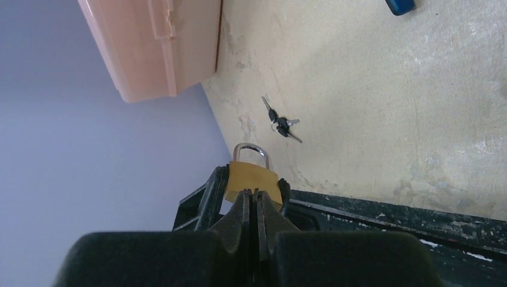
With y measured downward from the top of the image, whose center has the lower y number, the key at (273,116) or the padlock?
The key
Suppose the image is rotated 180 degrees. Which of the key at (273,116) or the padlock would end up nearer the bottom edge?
The key
